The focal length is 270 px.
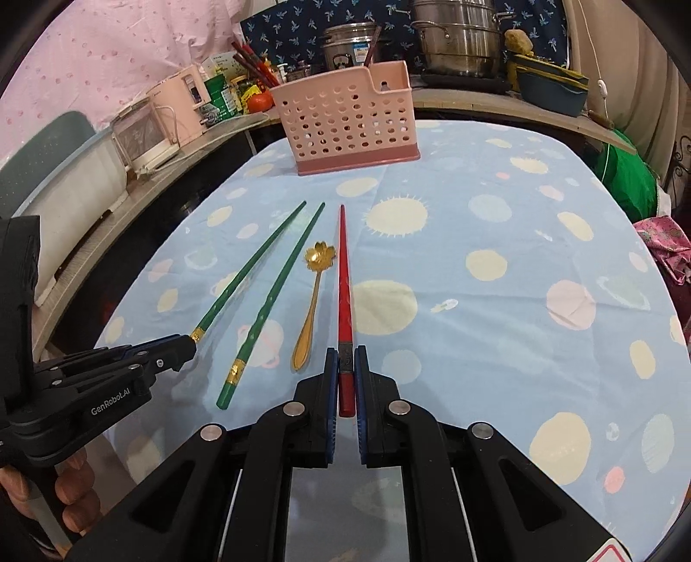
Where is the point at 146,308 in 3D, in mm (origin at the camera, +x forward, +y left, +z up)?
(257, 243, -22)

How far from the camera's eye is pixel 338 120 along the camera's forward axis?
304mm

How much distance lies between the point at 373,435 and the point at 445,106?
0.65 m

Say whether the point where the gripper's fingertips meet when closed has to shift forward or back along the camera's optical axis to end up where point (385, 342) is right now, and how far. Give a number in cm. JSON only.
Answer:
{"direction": "forward", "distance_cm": 4.5}

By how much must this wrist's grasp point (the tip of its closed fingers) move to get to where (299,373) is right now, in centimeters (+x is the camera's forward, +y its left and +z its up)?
(4.3, 3.4, -1.9)

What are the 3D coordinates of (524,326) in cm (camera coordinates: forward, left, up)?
(15.4, -12.2, -2.5)

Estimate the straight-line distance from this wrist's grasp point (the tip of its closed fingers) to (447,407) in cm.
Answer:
6.5

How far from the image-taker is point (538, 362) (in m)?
0.14

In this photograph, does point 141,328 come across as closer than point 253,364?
No

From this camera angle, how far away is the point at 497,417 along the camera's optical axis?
0.12 meters

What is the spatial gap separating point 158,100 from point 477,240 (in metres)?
0.88

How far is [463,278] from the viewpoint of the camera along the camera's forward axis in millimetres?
192

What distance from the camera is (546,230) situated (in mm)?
203

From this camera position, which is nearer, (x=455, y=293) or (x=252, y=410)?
(x=252, y=410)

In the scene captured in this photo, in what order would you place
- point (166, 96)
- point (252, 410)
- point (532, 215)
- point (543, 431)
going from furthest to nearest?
point (166, 96) → point (532, 215) → point (252, 410) → point (543, 431)

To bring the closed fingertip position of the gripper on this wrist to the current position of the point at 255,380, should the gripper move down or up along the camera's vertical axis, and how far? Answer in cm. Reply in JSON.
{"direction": "down", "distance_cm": 2.7}

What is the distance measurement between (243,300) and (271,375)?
8.4cm

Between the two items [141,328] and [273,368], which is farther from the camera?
[141,328]

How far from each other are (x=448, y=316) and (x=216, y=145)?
61.4cm

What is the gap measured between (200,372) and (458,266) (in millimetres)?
225

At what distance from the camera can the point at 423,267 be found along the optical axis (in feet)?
0.68

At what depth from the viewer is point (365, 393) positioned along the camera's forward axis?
0.275 ft

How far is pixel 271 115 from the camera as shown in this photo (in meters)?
0.66

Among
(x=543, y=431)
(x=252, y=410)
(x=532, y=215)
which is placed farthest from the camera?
(x=532, y=215)

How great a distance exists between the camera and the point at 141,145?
513 mm

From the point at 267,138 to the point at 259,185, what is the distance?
1.728 ft

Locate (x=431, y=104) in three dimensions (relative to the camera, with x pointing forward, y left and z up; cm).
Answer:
(48.2, -19.2, 42.6)
